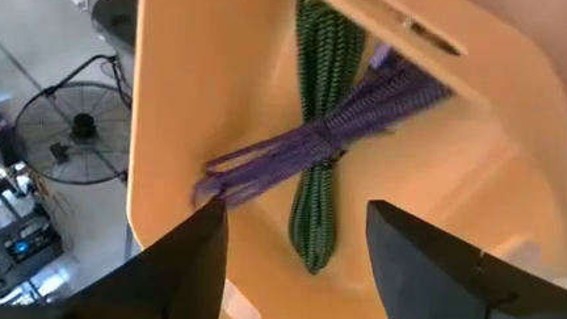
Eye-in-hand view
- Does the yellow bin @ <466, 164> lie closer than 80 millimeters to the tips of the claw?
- No.
